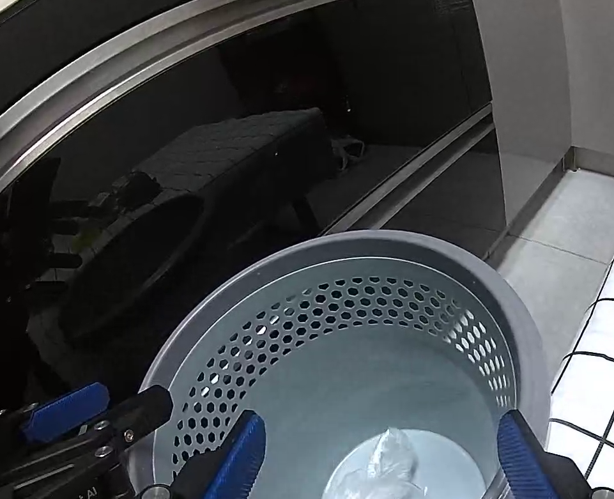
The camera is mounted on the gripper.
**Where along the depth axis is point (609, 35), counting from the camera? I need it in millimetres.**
Point (609, 35) sits about 678 millimetres away.

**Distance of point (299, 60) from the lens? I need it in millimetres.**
Estimated at 375 millimetres.

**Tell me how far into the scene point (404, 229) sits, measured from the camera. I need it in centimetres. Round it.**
55 centimetres, roughly.

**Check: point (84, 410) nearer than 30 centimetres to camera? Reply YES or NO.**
YES

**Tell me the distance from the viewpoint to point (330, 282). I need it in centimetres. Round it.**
About 32 centimetres from the camera.

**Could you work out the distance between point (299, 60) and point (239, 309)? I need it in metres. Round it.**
Somewhere around 0.25 metres.

